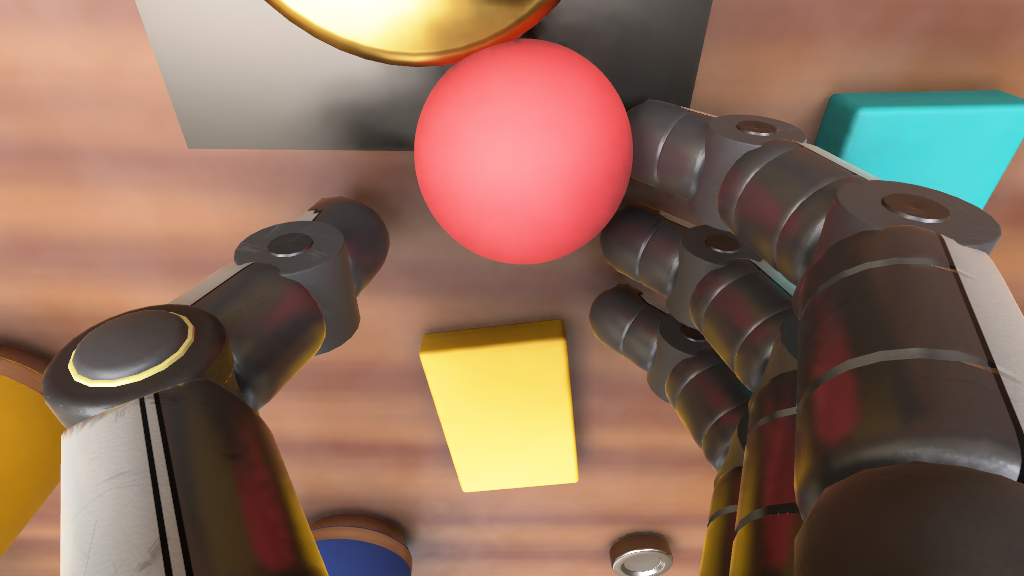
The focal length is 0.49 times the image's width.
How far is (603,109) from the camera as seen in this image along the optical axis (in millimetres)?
112

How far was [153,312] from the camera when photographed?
3.88 inches

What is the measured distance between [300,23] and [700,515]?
28.8 centimetres

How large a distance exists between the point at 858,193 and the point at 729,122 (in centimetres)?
4.0

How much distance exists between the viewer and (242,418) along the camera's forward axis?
88 mm

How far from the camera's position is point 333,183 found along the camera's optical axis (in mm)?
165

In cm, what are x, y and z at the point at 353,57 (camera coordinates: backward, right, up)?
(-14.3, -4.4, 6.3)

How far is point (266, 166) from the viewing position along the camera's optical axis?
0.530 ft

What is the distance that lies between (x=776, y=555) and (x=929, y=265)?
44 millimetres

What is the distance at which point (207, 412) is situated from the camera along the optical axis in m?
0.084

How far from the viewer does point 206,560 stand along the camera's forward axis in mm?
64

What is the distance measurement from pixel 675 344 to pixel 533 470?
0.114m

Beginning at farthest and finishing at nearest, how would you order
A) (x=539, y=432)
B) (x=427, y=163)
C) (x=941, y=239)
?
(x=539, y=432)
(x=427, y=163)
(x=941, y=239)

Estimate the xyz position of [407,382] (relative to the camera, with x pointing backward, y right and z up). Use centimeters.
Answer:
(-21.8, -4.4, -4.0)

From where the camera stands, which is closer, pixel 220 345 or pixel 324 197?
pixel 220 345

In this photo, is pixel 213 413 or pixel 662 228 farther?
pixel 662 228

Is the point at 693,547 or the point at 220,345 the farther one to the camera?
the point at 693,547

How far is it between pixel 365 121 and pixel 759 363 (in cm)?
12.4

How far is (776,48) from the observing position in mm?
144

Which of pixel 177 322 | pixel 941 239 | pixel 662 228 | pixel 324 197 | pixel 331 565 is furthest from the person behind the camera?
pixel 331 565

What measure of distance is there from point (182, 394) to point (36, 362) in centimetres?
17.4

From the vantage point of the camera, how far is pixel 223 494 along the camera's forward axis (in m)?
0.072

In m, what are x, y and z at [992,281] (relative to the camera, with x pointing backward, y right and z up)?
(-0.069, 0.064, 0.001)
